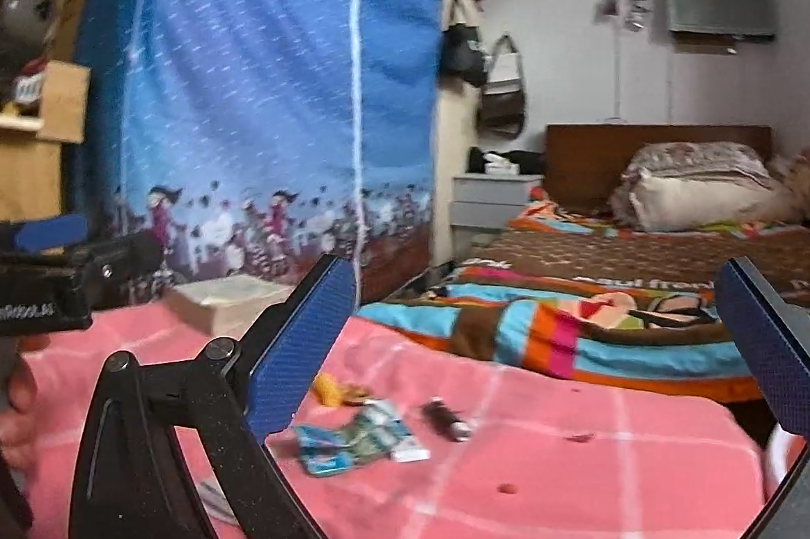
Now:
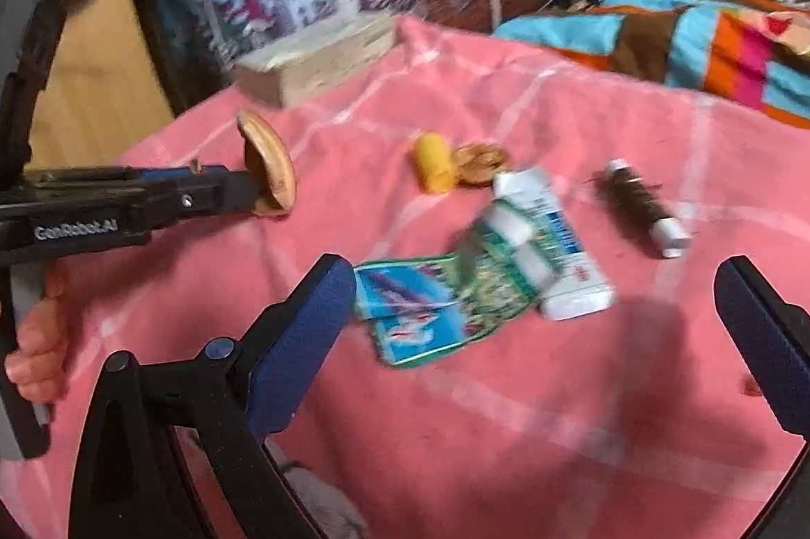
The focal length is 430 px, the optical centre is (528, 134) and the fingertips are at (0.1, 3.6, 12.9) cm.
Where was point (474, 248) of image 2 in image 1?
[356, 425]
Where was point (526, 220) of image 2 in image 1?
[383, 415]
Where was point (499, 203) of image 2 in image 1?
[369, 407]
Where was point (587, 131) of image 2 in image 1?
[419, 383]
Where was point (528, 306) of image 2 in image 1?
[385, 455]
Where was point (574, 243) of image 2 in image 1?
[409, 432]
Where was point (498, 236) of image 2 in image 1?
[369, 419]
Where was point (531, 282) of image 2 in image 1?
[386, 444]
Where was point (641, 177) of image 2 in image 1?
[449, 406]
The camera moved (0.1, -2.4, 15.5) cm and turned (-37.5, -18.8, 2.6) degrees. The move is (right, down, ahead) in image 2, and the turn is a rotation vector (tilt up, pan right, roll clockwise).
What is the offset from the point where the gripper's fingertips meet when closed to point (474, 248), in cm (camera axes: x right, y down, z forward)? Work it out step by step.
Same point in image 1: (356, 425)
Lens distortion: too large to triangulate
Depth by eye: about 13.4 cm
Right of the camera: about -1.8 cm
Down from the camera: about 3.7 cm
Offset = (right, down, depth) - fingertips = (-1.8, 3.7, 13.4) - (0.1, 3.6, 12.9) = (-1.9, 0.1, 0.5) cm
Between the fingers? yes
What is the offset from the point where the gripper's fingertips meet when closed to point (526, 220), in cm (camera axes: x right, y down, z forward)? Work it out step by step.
Same point in image 1: (383, 415)
Lens distortion: too large to triangulate
Depth by eye: about 13.3 cm
Right of the camera = (x - centre x) * depth / focal length = (526 - 528) * 13.3 / 430 = -0.1 cm
Down from the camera = (y - centre y) * depth / focal length = (220 - 134) * 13.3 / 430 = 2.7 cm
Offset = (right, down, depth) - fingertips = (-0.1, 2.7, 13.3) - (0.1, 3.6, 12.9) = (-0.2, -0.9, 0.4) cm
Between the fingers? maybe
